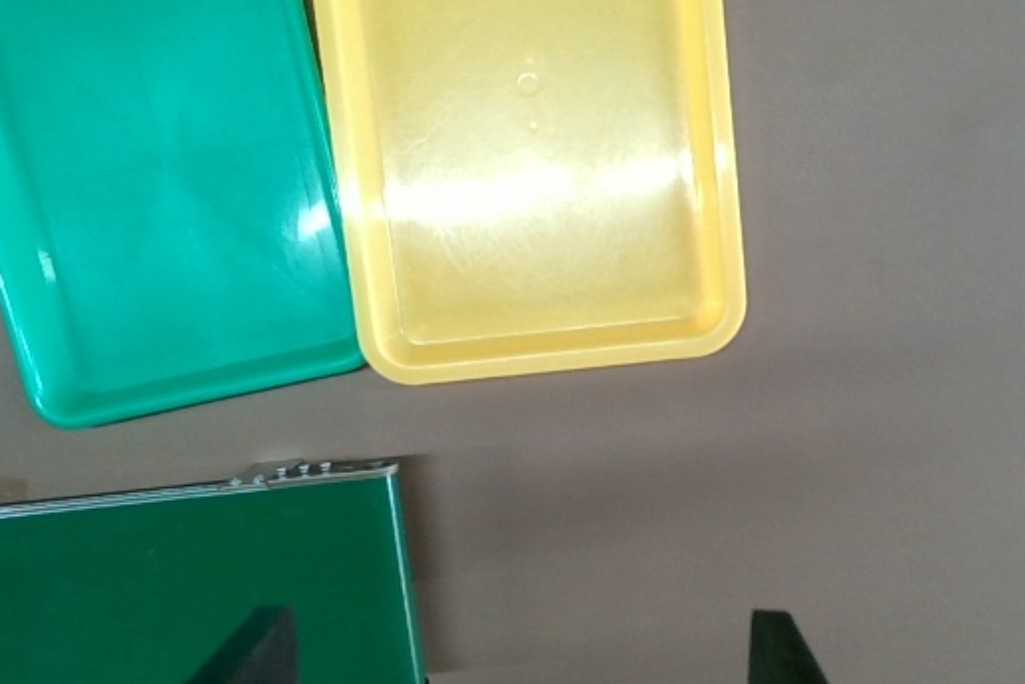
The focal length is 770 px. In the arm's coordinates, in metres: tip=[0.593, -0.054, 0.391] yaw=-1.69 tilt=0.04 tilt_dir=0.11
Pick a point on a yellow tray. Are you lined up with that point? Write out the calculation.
Yellow tray: pixel (529, 126)
Spot straight below the gripper: (568, 387)
Error right in the image ≈ -0.024 m
Error up in the image ≈ 0.183 m
Image right, in the arm's axes = (cos(yaw), sin(yaw)) = (cos(-1.69), sin(-1.69)) = (-0.119, -0.993)
Image up, in the arm's axes = (-sin(yaw), cos(yaw)) = (0.993, -0.119)
Move = error right · image right + error up · image up = -0.024 · (-0.119, -0.993) + 0.183 · (0.993, -0.119) = (0.185, 0.002) m
New position = tip + move = (0.593, -0.054) + (0.185, 0.002) = (0.778, -0.052) m
Length of the move = √(0.185² + 0.002²) = 0.185 m
Lined up (within 0.02 m)? 0.185 ≥ 0.02, so no
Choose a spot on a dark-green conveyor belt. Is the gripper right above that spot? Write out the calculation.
Dark-green conveyor belt: pixel (160, 595)
Spot straight below the gripper: (568, 387)
Error right in the image ≈ -0.268 m
Error up in the image ≈ -0.125 m
Image right, in the arm's axes = (cos(yaw), sin(yaw)) = (cos(-1.69), sin(-1.69)) = (-0.119, -0.993)
Image up, in the arm's axes = (-sin(yaw), cos(yaw)) = (0.993, -0.119)
Move = error right · image right + error up · image up = -0.268 · (-0.119, -0.993) + (-0.125) · (0.993, -0.119) = (-0.092, 0.281) m
New position = tip + move = (0.593, -0.054) + (-0.092, 0.281) = (0.501, 0.227) m
Length of the move = √((-0.092)² + 0.281²) = 0.296 m
Lined up (within 0.02 m)? 0.296 ≥ 0.02, so no
